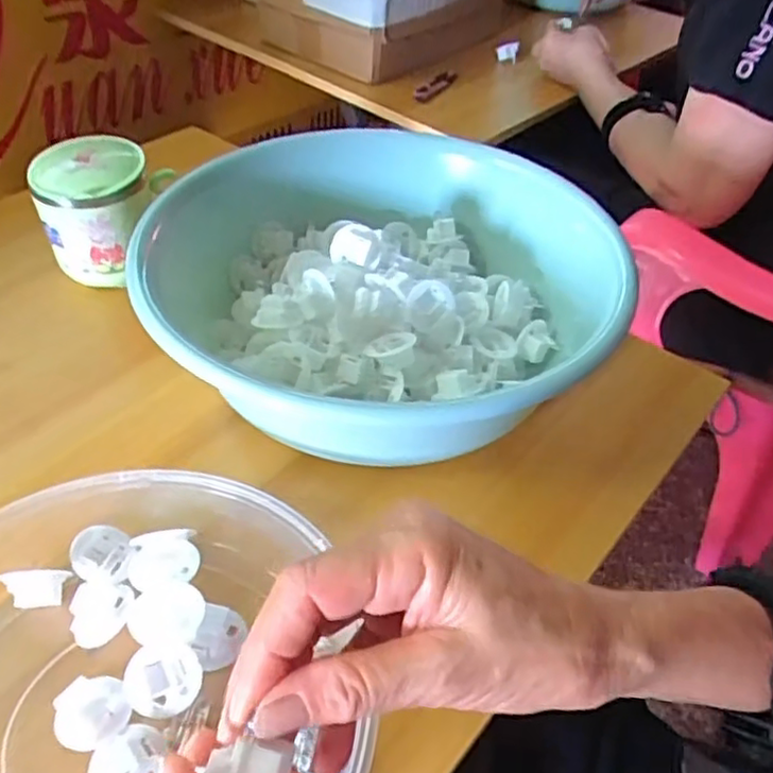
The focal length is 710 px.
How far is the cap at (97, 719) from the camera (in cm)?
31.7
